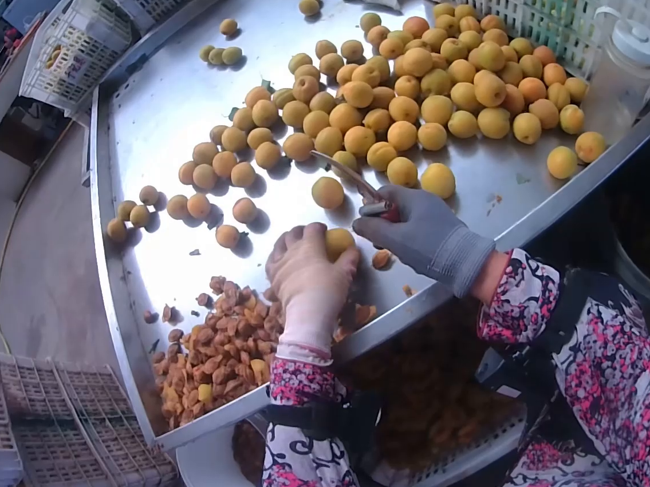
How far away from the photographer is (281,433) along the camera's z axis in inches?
11.54

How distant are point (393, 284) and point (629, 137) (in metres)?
0.386

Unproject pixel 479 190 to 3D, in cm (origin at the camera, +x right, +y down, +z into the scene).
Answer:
(20.1, -6.9, 42.4)

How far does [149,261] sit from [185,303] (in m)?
0.140

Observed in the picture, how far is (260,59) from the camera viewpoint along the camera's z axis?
65.4 cm

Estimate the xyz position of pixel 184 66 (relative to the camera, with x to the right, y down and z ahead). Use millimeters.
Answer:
(-352, -429, 732)

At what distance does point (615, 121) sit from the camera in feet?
1.167

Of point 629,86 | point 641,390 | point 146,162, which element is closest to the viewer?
point 641,390

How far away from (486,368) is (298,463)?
0.187 meters

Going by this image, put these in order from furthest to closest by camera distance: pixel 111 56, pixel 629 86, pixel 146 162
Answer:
pixel 111 56
pixel 146 162
pixel 629 86

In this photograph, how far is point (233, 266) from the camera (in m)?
0.523

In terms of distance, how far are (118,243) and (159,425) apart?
0.350 m

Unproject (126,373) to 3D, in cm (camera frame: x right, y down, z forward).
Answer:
(-32.4, 21.0, 47.3)

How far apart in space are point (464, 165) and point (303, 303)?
0.291 meters

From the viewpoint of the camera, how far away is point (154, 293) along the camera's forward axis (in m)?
0.567

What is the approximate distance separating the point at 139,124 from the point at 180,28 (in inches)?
14.00

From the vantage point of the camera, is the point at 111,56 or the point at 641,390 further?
the point at 111,56

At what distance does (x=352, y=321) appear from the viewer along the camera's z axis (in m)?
0.425

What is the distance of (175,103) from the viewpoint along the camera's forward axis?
0.702 metres

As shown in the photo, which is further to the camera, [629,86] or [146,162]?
[146,162]

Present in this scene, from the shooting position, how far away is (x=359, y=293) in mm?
461

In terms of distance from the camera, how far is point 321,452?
0.932 feet
